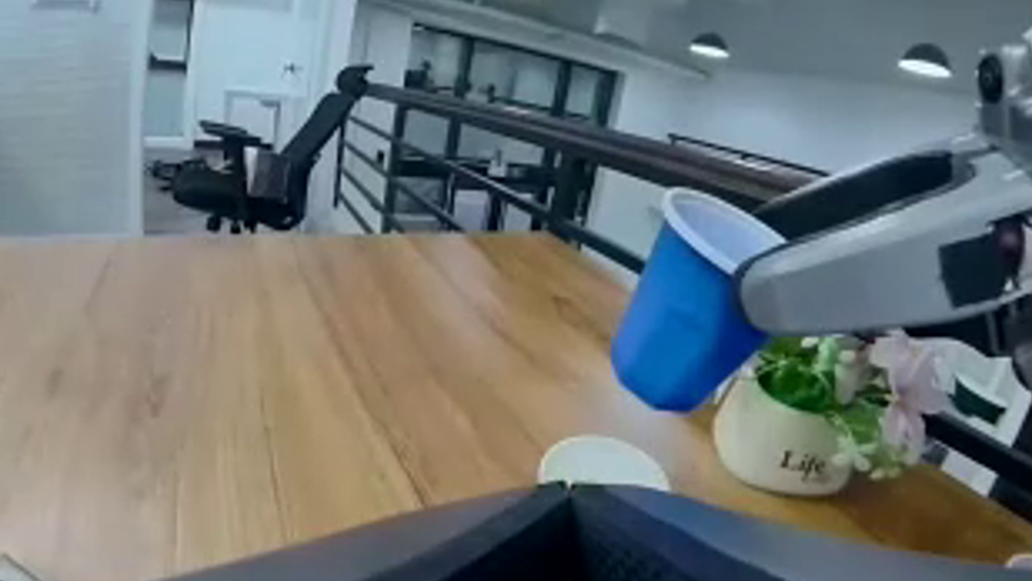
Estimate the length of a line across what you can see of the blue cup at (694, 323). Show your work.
True size ≈ 9.2 cm
Endpoints: (664, 409), (735, 208)
Apparent size = √((735 − 664)² + (409 − 208)²) = 213 px
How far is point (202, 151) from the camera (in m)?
4.132
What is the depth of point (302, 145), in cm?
225.3
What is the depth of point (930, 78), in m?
4.485
